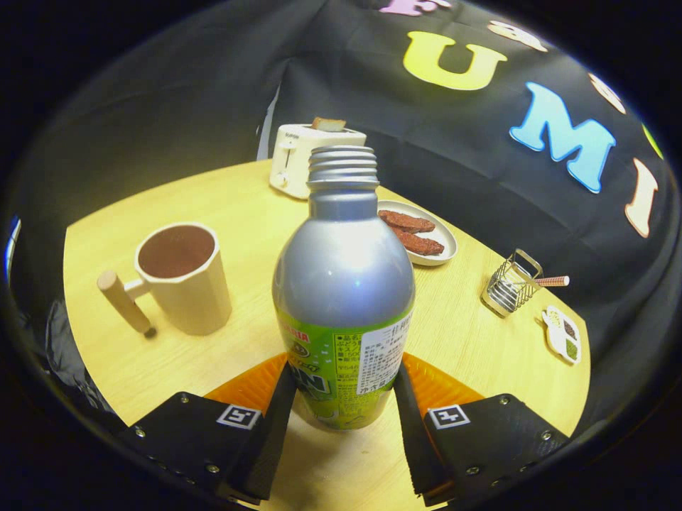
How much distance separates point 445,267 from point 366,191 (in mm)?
356

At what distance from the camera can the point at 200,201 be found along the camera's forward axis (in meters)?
0.441

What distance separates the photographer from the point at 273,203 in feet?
1.523

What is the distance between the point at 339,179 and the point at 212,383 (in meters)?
0.243

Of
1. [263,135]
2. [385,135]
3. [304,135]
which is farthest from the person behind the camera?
[263,135]

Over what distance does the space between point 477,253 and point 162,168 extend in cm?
108.8

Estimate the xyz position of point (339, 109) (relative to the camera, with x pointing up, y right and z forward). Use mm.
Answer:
(594, -10, 670)

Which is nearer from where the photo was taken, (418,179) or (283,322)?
(283,322)

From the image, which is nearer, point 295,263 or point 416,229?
point 295,263

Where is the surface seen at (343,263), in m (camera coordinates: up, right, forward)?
(-0.003, 0.001, 0.079)

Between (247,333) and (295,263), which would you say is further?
(247,333)

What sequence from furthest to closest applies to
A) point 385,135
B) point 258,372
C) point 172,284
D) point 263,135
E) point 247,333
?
point 263,135
point 385,135
point 247,333
point 172,284
point 258,372

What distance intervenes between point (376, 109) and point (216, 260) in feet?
2.371

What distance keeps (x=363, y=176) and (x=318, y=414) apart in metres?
0.157

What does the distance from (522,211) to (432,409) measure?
2.129ft

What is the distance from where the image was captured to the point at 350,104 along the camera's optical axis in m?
0.638

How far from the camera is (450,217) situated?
0.623 meters

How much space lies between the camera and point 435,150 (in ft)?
1.844

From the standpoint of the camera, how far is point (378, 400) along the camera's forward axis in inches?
4.30

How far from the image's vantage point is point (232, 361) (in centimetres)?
20.2

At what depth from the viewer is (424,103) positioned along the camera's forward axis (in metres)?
0.506

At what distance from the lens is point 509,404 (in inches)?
2.18

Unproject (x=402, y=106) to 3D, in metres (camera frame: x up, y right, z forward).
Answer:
(0.524, 0.181, 0.548)
